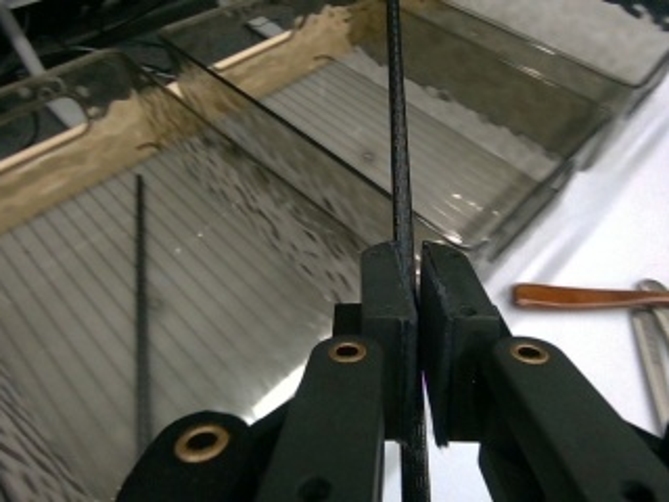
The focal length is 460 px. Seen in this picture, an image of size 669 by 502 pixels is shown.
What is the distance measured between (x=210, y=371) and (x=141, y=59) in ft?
0.680

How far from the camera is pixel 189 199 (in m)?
0.321

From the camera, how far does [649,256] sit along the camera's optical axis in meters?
0.293

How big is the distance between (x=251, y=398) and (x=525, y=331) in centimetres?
16.1

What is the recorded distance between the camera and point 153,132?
13.51 inches

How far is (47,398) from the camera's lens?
0.245 meters

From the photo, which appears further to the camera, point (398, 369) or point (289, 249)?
point (289, 249)

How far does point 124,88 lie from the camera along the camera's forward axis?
31.4 centimetres

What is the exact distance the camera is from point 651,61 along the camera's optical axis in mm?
378

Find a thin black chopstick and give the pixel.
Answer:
(398, 126)

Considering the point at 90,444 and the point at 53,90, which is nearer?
the point at 90,444

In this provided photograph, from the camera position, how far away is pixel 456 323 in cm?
7.4

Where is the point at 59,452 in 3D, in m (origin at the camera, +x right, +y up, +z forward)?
(-0.132, -0.098, 0.229)

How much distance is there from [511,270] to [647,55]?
0.265 metres

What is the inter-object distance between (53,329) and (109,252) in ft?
0.181

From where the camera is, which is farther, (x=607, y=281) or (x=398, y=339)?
(x=607, y=281)

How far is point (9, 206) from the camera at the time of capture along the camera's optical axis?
0.308m

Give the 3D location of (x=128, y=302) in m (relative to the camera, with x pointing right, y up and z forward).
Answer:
(-0.120, -0.030, 0.276)
